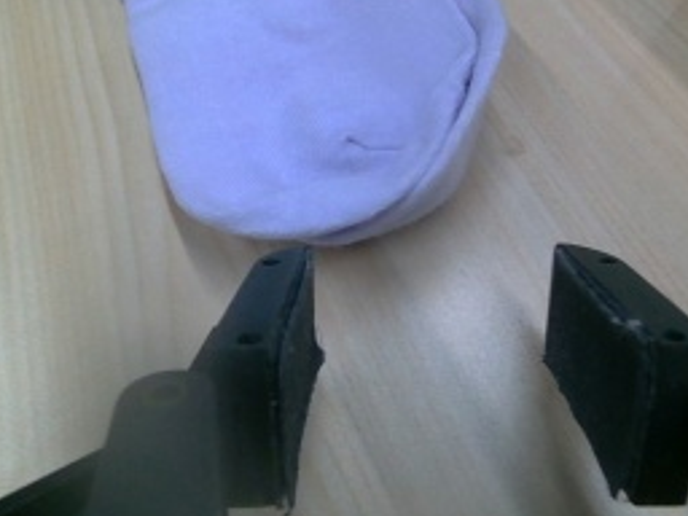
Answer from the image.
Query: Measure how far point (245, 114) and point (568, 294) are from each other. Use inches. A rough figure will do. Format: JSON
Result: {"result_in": 4}
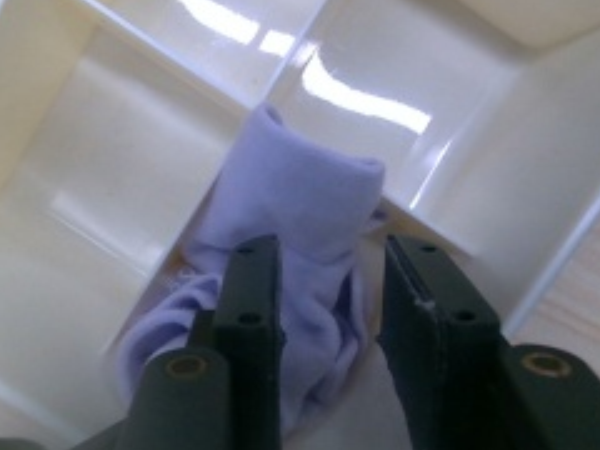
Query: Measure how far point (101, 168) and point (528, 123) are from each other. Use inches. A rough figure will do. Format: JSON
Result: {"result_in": 5}
